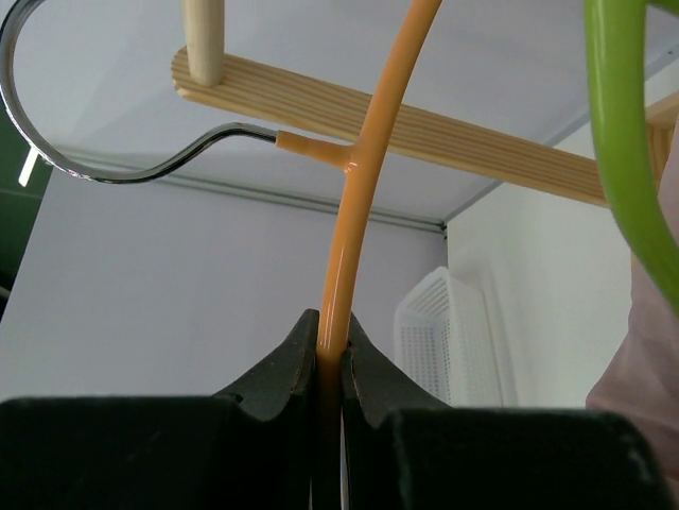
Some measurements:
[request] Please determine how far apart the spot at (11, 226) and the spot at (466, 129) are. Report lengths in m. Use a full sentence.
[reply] Going straight from the spot at (11, 226) to the spot at (466, 129) covers 1.976 m.
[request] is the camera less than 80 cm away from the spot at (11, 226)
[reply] Nope.
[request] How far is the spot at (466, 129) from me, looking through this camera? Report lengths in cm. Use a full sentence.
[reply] The spot at (466, 129) sits 42.0 cm from the camera.
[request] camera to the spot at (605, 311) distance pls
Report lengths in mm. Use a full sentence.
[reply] Along the camera's viewing axis, the spot at (605, 311) is 574 mm out.
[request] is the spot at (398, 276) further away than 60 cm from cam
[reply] Yep.
